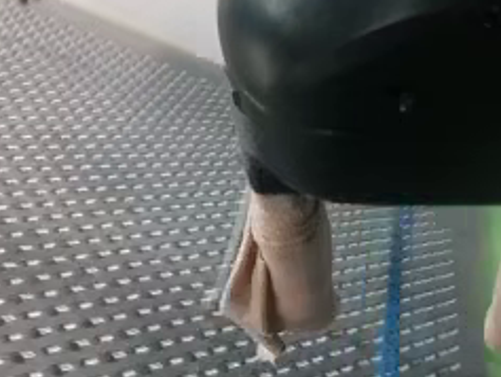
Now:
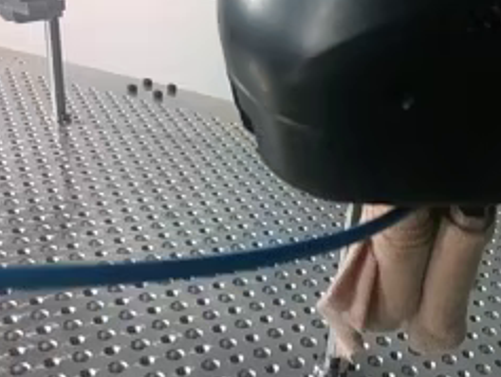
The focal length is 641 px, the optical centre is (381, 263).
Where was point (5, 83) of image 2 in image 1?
out of view
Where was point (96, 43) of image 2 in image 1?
out of view
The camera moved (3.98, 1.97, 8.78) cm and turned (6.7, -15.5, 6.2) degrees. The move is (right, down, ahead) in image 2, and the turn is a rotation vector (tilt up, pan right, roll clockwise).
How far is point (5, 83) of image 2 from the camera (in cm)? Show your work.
In image 1: out of view, so can't triangulate
Depth: about 65.4 cm
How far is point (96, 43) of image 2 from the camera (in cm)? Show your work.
In image 1: out of view, so can't triangulate
Depth: about 114.2 cm
